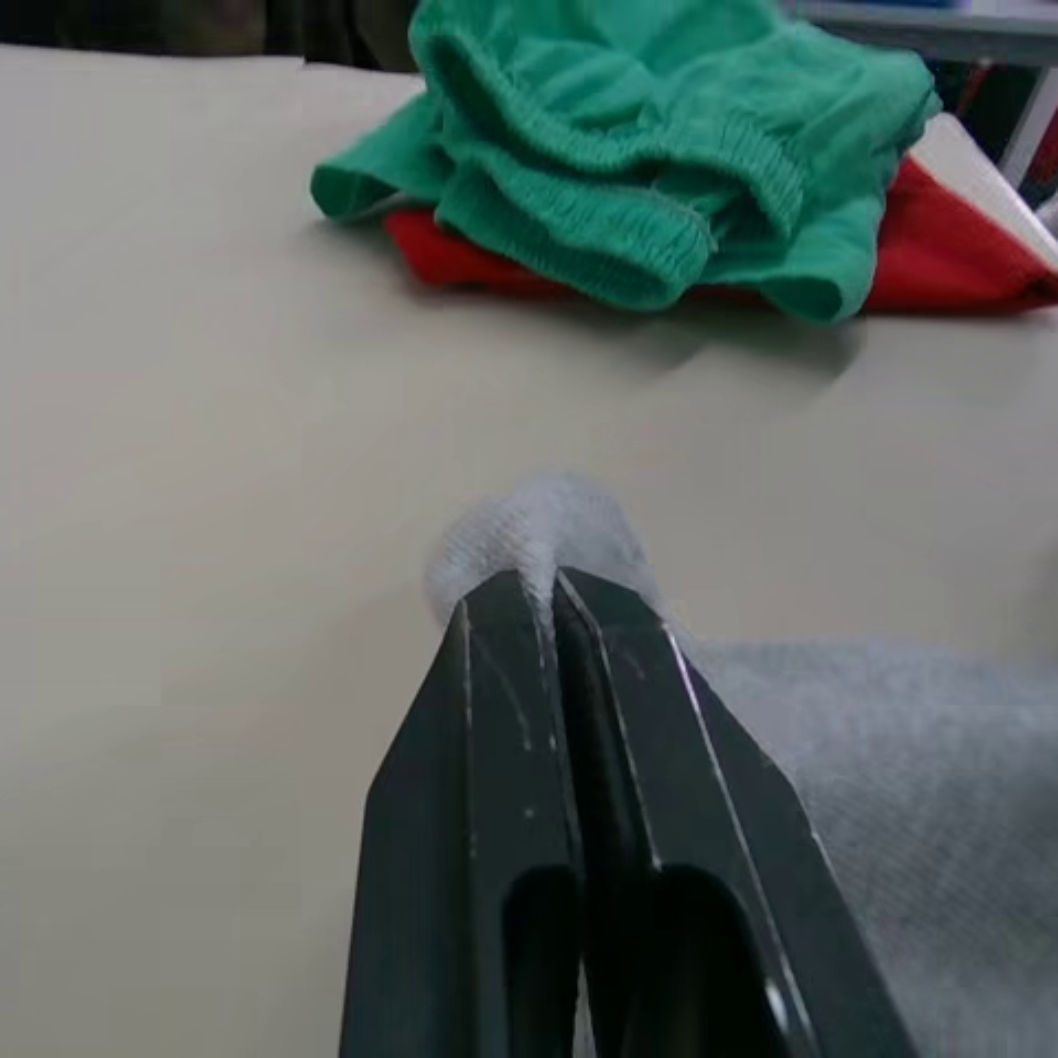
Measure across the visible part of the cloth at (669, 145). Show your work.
Actual size ≈ 17.1 cm
Endpoints: (422, 69), (879, 210)
Size in pixels = √((879 − 422)² + (210 − 69)²) = 478 px
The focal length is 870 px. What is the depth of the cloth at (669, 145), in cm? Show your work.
Distance from the camera = focal length × actual size ÷ size in pixels = 870 × 17.1 ÷ 478 = 31.1 cm
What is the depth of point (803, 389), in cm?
27.2
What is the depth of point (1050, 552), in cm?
21.5
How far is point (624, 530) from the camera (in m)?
0.115
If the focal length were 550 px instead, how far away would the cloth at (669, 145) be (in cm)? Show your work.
Distance from the camera = focal length × actual size ÷ size in pixels = 550 × 17.1 ÷ 478 = 19.7 cm
